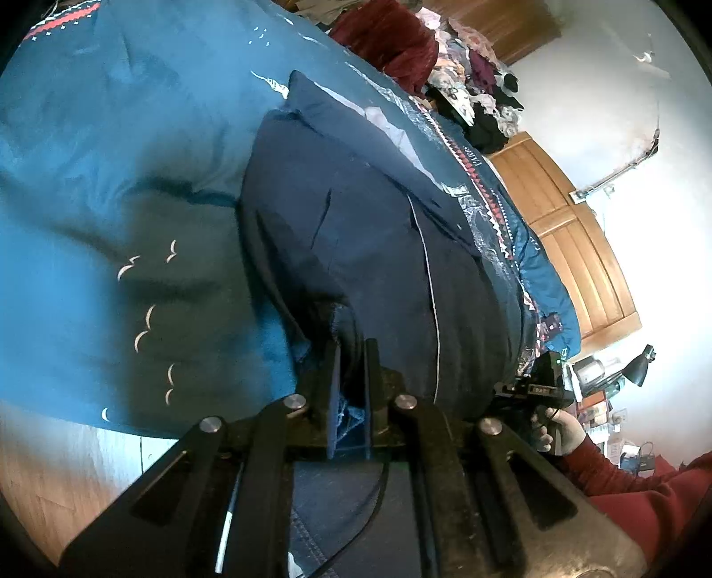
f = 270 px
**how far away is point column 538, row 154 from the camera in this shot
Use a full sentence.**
The camera sees point column 538, row 154 at a depth of 1367 mm.

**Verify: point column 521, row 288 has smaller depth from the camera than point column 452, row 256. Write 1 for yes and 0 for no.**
0

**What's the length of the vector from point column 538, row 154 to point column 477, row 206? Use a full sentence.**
A string stretched from point column 538, row 154 to point column 477, row 206 would measure 1189 mm.

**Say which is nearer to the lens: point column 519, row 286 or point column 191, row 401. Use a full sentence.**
Of point column 519, row 286 and point column 191, row 401, the one in front from the camera's view is point column 191, row 401.

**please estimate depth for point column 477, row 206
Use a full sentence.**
The camera sees point column 477, row 206 at a depth of 805 mm.

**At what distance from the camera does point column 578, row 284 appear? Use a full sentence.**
The estimated depth of point column 578, row 284 from the camera is 1080 mm.

